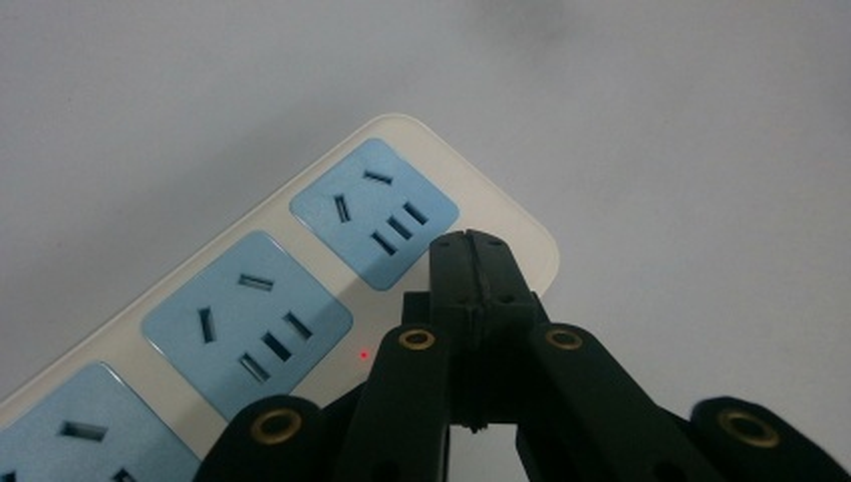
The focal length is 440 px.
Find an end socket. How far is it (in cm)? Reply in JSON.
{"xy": [374, 211], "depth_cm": 11.5}
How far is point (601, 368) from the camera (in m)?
0.065
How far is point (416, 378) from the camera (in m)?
0.062
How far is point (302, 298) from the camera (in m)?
0.102
